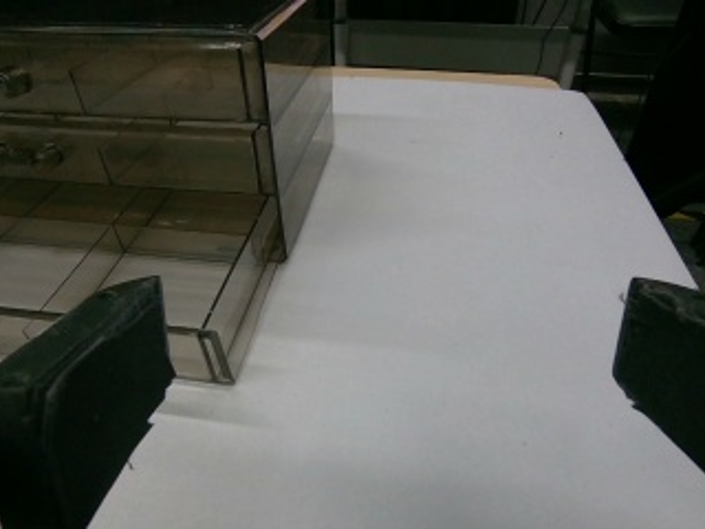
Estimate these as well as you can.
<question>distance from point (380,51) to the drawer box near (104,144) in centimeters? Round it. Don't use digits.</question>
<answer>one hundred thirty-nine centimetres</answer>
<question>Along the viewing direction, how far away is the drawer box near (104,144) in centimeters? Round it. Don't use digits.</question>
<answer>twenty-one centimetres</answer>
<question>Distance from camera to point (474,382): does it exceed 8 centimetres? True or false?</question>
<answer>true</answer>
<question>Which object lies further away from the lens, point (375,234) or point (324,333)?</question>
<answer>point (375,234)</answer>
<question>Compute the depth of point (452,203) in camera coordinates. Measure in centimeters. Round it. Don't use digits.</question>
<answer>twenty-seven centimetres</answer>
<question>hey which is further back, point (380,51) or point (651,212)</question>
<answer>point (380,51)</answer>
